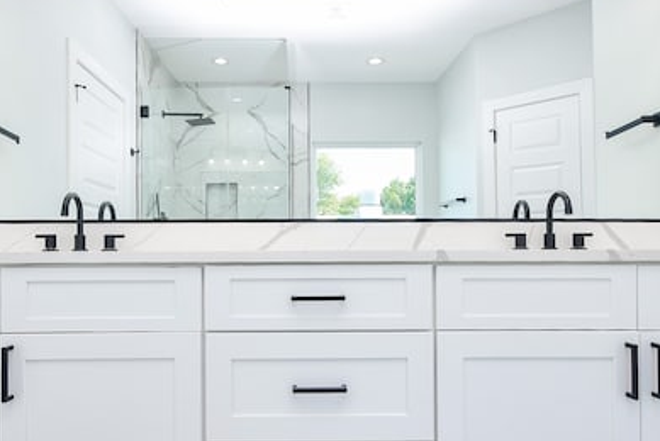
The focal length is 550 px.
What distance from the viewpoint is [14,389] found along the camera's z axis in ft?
4.17

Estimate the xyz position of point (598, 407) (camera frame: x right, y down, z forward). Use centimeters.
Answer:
(64, 45, 133)

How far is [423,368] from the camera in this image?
1322 mm

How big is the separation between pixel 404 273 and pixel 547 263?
344 millimetres

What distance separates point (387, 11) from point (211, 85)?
0.65 m

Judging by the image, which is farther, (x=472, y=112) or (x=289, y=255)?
(x=472, y=112)

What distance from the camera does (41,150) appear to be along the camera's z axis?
6.03ft

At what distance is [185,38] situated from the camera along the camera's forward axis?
1.87 m

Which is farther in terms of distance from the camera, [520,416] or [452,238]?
[452,238]

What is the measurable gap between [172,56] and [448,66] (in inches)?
36.9

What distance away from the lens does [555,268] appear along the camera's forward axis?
134cm

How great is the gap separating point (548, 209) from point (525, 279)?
1.26ft

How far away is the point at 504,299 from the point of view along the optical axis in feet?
4.40

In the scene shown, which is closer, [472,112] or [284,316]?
[284,316]

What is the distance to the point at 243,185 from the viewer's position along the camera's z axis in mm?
1847

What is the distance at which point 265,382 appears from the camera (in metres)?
1.31

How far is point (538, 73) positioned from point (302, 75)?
792 millimetres

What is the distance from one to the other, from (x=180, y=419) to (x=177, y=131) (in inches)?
37.9

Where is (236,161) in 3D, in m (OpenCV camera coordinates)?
(-0.31, -0.19, 1.84)

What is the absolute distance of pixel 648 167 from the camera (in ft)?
6.21

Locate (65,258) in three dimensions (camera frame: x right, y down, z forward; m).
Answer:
(-0.63, 0.09, 1.29)
